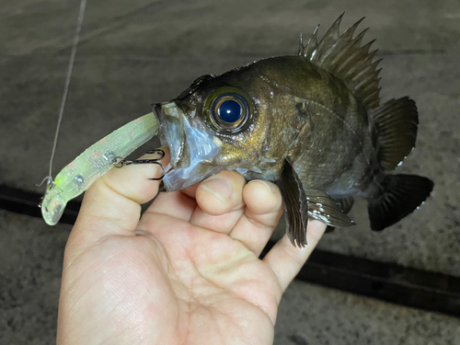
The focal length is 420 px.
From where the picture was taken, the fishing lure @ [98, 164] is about 15.3 centimeters away.
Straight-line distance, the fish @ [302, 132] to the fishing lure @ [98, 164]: 8.6 centimeters.
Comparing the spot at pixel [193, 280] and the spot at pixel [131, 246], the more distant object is the spot at pixel [193, 280].
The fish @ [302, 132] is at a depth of 18.1 centimeters.
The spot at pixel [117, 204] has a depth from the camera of 16.7 centimeters.
